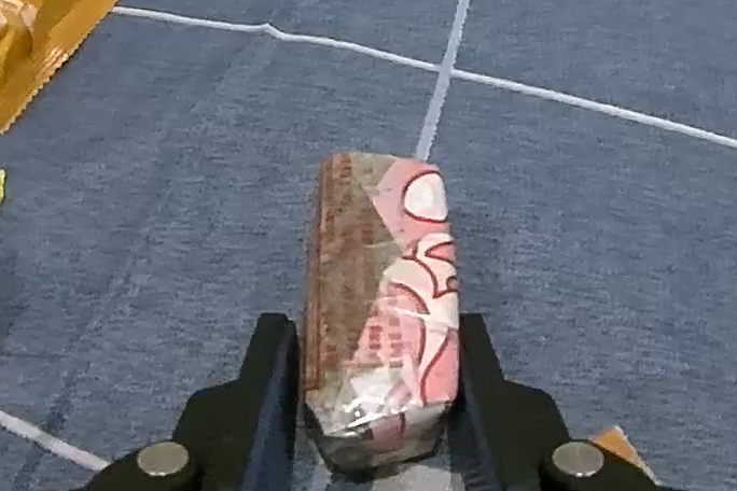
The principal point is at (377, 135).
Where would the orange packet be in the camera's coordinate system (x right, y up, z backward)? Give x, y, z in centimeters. (-10.0, 3.9, -16.5)
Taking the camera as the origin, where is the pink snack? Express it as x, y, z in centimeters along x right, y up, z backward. (0.2, -1.6, -10.7)
